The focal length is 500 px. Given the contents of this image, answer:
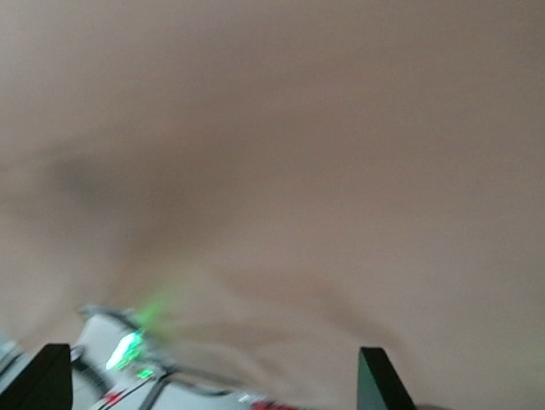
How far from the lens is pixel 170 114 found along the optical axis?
2.260 ft

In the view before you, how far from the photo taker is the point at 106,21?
62.6 cm

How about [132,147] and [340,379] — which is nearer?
[132,147]

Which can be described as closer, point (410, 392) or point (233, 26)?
point (233, 26)

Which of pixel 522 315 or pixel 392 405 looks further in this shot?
pixel 522 315

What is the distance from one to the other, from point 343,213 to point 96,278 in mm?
655

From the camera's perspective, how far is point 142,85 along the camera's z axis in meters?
0.673

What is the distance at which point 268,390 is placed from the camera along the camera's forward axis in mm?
1097

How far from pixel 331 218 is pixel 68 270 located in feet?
2.334

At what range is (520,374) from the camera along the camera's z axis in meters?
0.750

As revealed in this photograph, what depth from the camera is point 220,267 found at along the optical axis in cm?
87.6

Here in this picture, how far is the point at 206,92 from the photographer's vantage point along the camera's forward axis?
2.098 feet

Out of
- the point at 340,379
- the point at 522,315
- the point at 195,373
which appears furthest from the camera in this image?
the point at 195,373

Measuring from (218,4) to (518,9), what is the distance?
0.309 metres

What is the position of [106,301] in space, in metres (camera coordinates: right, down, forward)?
(-0.384, 0.223, 1.143)

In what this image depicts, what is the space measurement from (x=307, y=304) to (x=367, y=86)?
42.5 cm

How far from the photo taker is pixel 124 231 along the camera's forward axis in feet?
3.039

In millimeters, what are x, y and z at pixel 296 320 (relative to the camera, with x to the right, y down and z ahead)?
(41, 203, 889)

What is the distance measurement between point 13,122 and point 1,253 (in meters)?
0.504

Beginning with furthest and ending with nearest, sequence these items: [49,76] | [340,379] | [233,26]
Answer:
[340,379] > [49,76] > [233,26]

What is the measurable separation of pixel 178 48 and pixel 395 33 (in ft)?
0.886

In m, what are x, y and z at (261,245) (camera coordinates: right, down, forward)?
(-0.018, 0.063, 0.794)

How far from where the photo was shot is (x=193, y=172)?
2.448 ft
